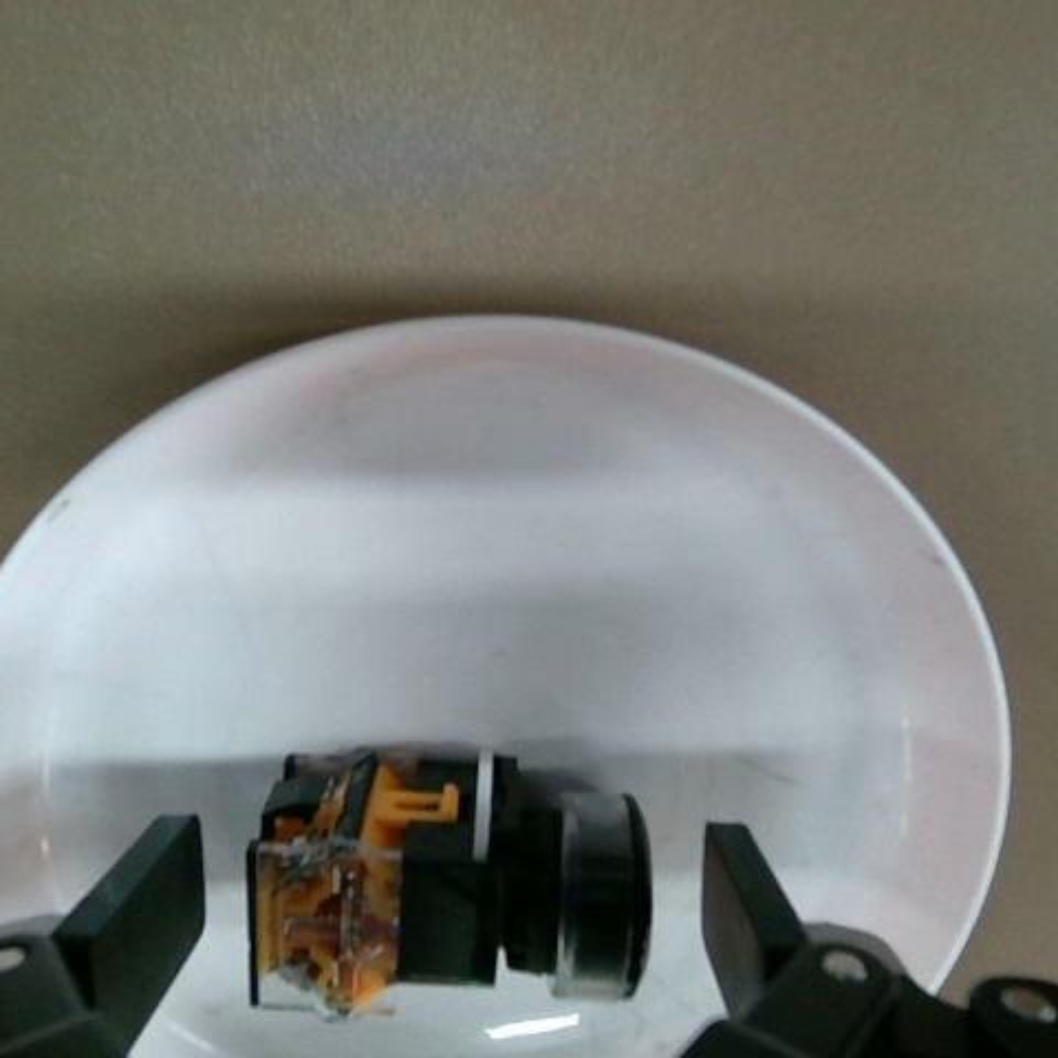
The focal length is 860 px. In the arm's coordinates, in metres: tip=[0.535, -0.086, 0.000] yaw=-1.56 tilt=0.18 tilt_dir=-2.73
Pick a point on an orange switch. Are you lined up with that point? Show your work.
Orange switch: pixel (433, 882)
Going straight down, the gripper lands at: (460, 843)
Error right in the picture ≈ -0.005 m
Error up in the picture ≈ 0.012 m, after correcting for the viewing angle (in raw pixels, the point is below the landing spot)
Picture right, in the arm's axes = (cos(yaw), sin(yaw)) = (cos(-1.56), sin(-1.56)) = (0.011, -1.000)
Picture up, in the arm's axes = (-sin(yaw), cos(yaw)) = (1.000, 0.011)
Move = error right × picture right + error up × picture up = -0.005 × (0.011, -1.000) + 0.012 × (1.000, 0.011) = (0.012, 0.005) m
New position = tip + move = (0.535, -0.086) + (0.012, 0.005) = (0.547, -0.081) m
Length of the move = √(0.012² + 0.005²) = 0.013 m
Lined up (within 0.02 m)? 0.013 < 0.02, so yes
